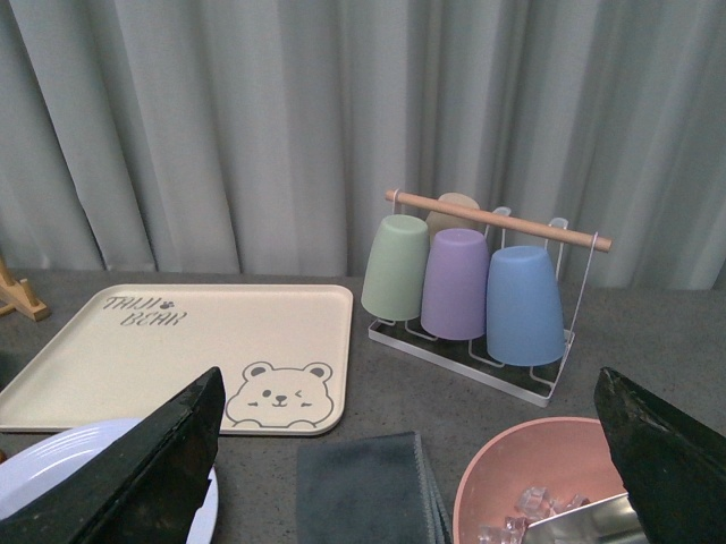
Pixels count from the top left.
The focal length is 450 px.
When you look at this picture and think about how far things are from the camera, which would you say is nearer, the surface at 188,196 or the grey cloth at 363,492? Use a full sentence. It may not be in the frame, in which case answer "not visible". The nearer to the camera, of the surface at 188,196 and the grey cloth at 363,492, is the grey cloth at 363,492.
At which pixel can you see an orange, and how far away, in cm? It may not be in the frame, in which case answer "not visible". not visible
Point to a pink bowl, then give the depth in cm. It may not be in the frame, in which case answer "not visible". 532,481, 34.6cm
